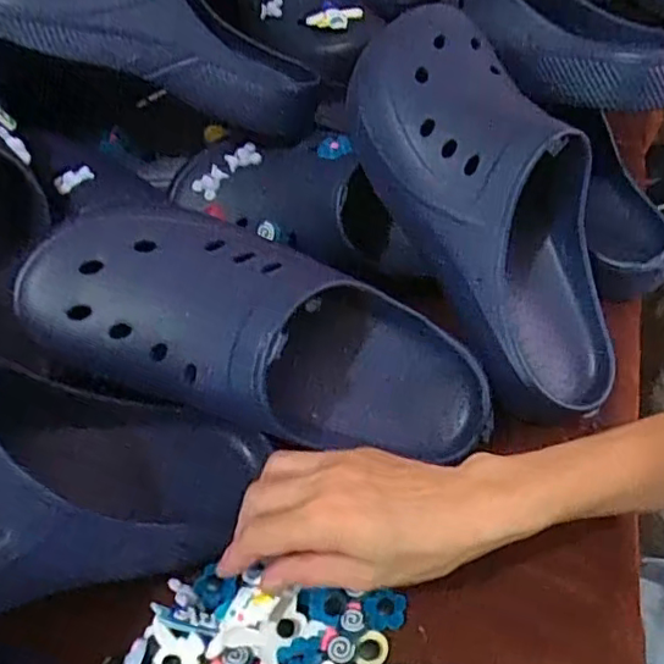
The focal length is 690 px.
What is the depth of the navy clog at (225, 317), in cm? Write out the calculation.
Endpoints: (22, 262), (491, 418)
Actual span ≈ 29.1 cm
Apparent span = √((491 - 22)² + (418 - 262)²) = 494 px
Depth = focal length · actual span / apparent span = 690 · 29.1 / 494 = 40.6 cm
